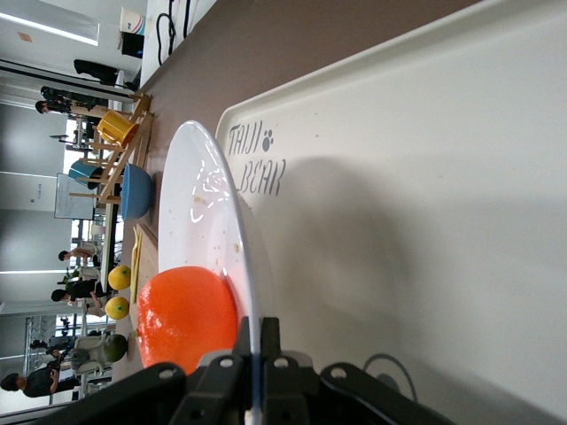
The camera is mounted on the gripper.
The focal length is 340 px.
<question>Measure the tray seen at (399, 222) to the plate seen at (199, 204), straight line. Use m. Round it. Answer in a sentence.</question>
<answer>Taking depth into account, the tray seen at (399, 222) and the plate seen at (199, 204) are 0.15 m apart.</answer>
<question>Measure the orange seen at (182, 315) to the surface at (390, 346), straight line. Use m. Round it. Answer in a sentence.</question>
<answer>Taking depth into account, the orange seen at (182, 315) and the surface at (390, 346) are 0.11 m apart.</answer>
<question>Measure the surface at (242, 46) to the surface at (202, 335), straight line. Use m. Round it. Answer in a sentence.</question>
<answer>Taking depth into account, the surface at (242, 46) and the surface at (202, 335) are 0.29 m apart.</answer>
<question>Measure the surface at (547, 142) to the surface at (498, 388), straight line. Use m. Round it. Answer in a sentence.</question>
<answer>Taking depth into account, the surface at (547, 142) and the surface at (498, 388) are 0.09 m apart.</answer>
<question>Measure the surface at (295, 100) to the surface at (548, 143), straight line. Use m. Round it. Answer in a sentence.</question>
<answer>Taking depth into account, the surface at (295, 100) and the surface at (548, 143) are 0.17 m apart.</answer>
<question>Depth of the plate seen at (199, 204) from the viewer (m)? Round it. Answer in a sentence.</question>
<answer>The plate seen at (199, 204) appears at a camera distance of 0.25 m.</answer>
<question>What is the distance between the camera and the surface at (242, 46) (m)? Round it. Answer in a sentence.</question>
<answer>The distance from the camera to the surface at (242, 46) is 0.35 m.</answer>
